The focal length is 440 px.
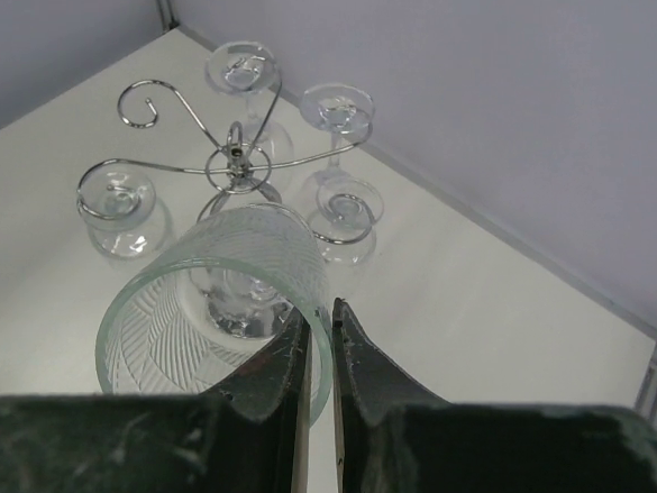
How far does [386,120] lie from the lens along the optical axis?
2.574 ft

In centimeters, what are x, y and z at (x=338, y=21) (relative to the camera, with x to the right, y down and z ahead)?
(1.6, -36.1, 70.7)

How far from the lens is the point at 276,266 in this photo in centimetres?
13.2

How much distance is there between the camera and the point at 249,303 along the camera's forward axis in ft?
0.592

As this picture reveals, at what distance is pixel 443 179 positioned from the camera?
0.792 m

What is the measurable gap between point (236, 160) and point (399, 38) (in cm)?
41.7

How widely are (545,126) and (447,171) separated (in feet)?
0.641

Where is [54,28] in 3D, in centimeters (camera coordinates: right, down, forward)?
(-49.8, -39.6, 80.4)

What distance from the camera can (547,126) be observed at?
0.601 metres

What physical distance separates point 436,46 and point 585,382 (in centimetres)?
54.3

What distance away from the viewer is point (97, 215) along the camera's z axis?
332 millimetres

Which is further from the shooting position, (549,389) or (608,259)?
(608,259)

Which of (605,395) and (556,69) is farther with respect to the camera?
(605,395)

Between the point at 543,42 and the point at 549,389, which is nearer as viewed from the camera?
the point at 543,42

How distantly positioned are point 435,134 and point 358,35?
201mm

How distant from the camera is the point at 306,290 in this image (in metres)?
0.129

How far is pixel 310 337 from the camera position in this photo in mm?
108
